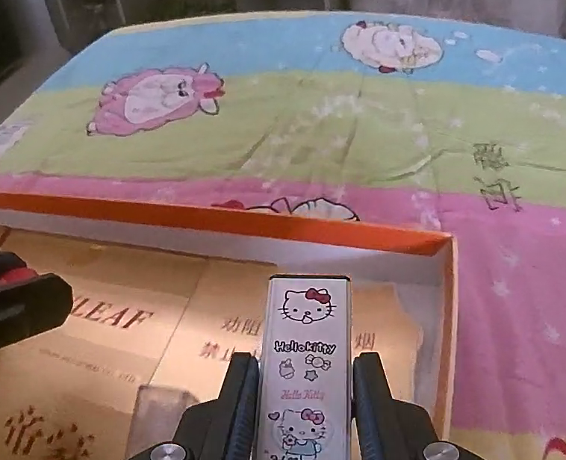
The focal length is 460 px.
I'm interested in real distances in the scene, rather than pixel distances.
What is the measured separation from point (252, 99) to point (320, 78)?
5.5 centimetres

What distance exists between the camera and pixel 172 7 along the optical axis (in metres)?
1.704

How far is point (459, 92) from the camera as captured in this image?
1.011ft

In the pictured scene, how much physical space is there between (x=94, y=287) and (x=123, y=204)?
0.045 metres

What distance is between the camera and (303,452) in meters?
0.105

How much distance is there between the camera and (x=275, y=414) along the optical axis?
0.112 m

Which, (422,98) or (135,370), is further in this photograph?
(422,98)

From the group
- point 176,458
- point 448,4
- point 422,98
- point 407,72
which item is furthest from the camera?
point 448,4

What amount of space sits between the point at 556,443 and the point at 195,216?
18.0cm

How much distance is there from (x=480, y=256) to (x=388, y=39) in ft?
0.826

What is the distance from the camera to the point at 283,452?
106mm

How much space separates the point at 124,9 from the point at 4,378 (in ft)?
5.923

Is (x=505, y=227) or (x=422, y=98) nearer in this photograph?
(x=505, y=227)

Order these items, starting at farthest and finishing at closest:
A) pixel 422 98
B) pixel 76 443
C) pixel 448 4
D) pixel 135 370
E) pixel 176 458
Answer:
pixel 448 4 → pixel 422 98 → pixel 135 370 → pixel 76 443 → pixel 176 458

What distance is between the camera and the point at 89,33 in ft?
6.000

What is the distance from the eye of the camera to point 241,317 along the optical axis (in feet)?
0.642

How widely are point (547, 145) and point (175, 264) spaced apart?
0.236m

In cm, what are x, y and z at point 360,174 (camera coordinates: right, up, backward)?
(4.3, 3.1, -25.6)

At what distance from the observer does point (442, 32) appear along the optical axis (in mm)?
384

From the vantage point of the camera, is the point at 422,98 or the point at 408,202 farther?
the point at 422,98

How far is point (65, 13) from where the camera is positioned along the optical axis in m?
1.706

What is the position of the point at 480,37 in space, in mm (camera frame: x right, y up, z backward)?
(180, 180, -373)

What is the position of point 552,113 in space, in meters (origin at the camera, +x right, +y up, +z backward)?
(0.192, 0.086, -0.283)
